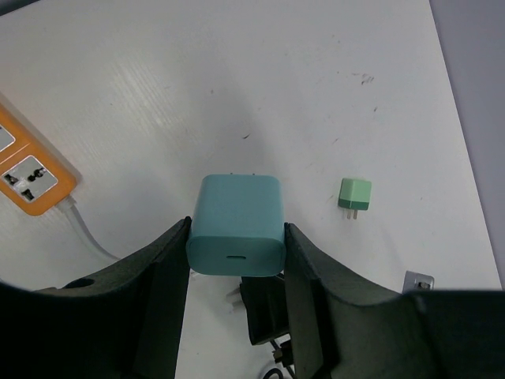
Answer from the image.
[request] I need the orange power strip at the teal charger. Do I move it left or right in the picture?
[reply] right
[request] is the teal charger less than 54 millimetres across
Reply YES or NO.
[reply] YES.
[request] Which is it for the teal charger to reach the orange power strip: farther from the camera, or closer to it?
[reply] farther
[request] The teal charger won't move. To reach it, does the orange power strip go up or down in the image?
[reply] down
